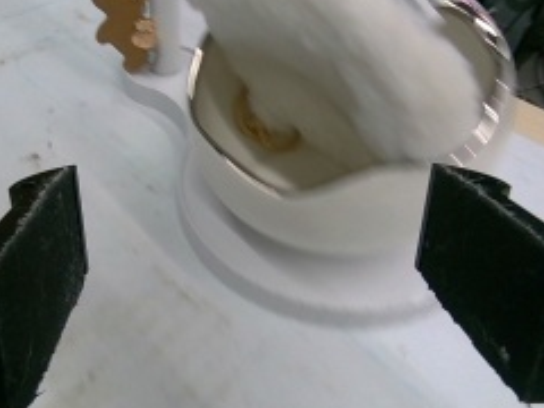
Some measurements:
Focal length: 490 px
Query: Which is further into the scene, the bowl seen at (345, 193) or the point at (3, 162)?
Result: point at (3, 162)
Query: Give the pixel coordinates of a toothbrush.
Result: Not in frame
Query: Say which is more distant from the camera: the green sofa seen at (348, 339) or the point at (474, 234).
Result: Not in view
